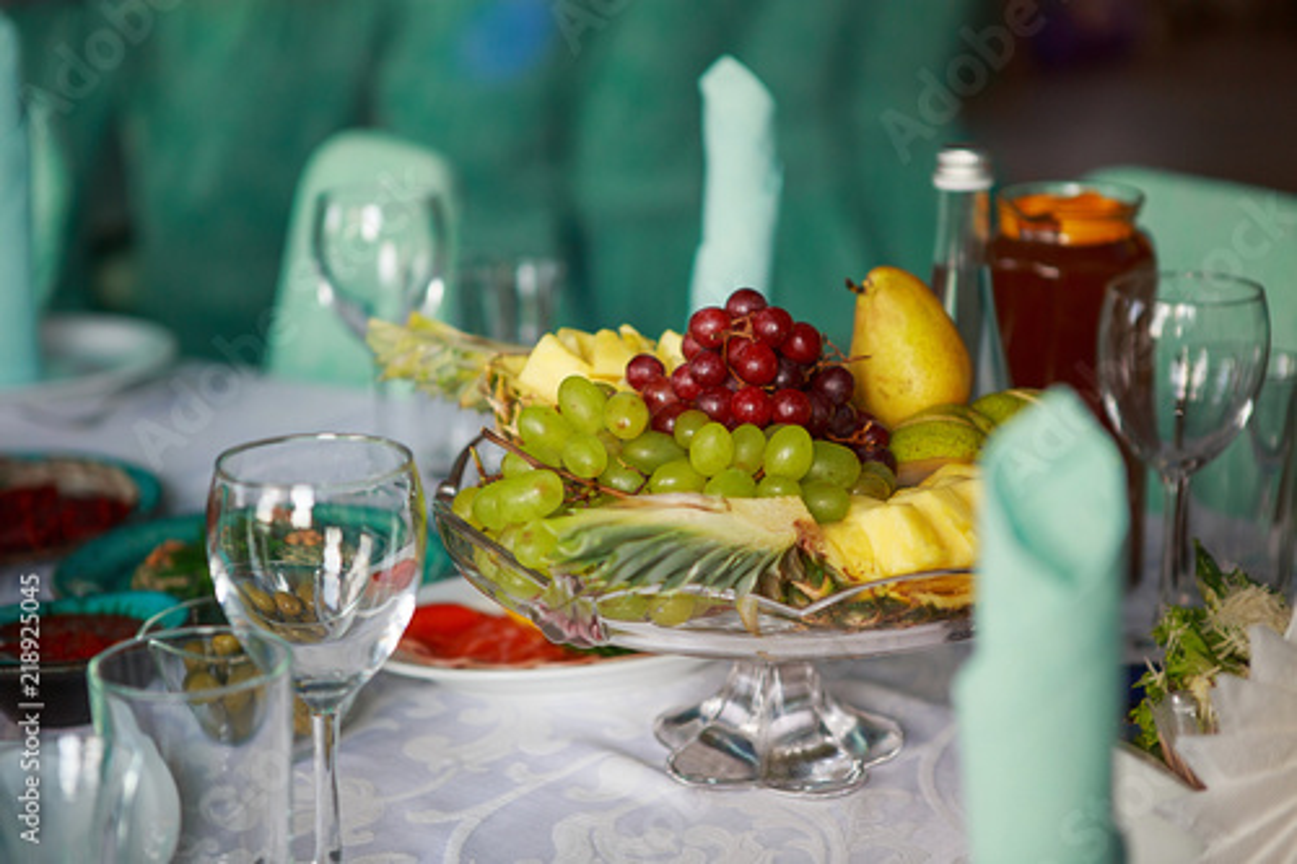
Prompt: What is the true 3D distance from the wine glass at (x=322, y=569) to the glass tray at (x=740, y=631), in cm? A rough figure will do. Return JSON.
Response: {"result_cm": 22}

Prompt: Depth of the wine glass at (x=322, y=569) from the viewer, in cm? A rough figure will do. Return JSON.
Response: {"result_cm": 113}

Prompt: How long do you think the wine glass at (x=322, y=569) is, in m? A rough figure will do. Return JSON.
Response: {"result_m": 0.21}

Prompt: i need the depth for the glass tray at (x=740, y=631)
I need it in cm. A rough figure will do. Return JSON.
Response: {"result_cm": 118}

